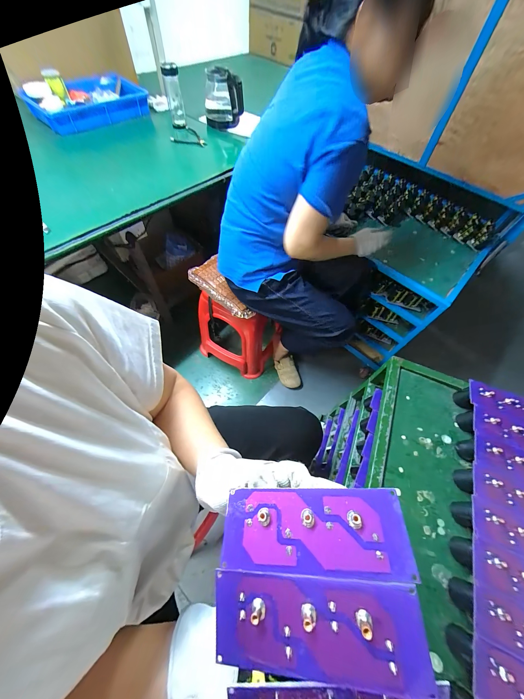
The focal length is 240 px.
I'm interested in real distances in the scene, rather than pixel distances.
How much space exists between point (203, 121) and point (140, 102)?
323 mm

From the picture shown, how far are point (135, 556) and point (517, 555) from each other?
1.643ft

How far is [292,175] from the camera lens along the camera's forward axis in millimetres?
590

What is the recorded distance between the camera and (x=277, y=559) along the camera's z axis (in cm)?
17.7

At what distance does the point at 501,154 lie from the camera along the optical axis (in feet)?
2.752

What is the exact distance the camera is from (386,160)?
3.651 ft

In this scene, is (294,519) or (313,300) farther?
(313,300)

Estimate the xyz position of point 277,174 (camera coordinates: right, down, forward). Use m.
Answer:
(0.040, -0.466, 0.635)

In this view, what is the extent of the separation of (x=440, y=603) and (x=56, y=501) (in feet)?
1.693

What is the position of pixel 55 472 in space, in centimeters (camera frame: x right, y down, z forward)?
(-15.3, 9.2, 17.6)

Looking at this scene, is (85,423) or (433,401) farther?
(433,401)

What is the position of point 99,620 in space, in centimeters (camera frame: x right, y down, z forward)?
(-13.0, 21.7, 19.0)

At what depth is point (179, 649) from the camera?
240 millimetres

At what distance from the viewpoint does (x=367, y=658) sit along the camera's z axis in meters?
0.149

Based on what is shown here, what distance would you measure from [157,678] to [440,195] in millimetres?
1585

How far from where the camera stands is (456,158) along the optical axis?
940 millimetres

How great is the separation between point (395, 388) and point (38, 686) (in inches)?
22.41

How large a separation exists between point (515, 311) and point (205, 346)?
6.730ft

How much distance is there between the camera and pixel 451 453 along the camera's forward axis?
0.450m

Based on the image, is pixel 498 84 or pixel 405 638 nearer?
pixel 405 638

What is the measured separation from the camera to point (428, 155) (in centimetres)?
104.3

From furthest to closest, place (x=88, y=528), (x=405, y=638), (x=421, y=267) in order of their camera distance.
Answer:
(x=421, y=267)
(x=88, y=528)
(x=405, y=638)

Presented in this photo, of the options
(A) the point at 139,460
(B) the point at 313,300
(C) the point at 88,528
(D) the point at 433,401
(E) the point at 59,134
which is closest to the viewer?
(C) the point at 88,528
